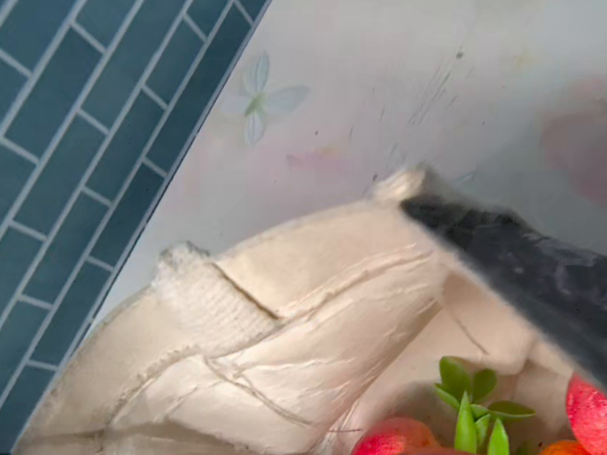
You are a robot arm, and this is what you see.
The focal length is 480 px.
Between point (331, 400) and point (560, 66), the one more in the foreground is point (331, 400).
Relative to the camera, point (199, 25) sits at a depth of twenty-seven inches.
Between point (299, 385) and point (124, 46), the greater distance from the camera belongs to point (124, 46).
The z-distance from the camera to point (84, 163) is twenty-four inches.
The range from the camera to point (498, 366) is eleven inches.
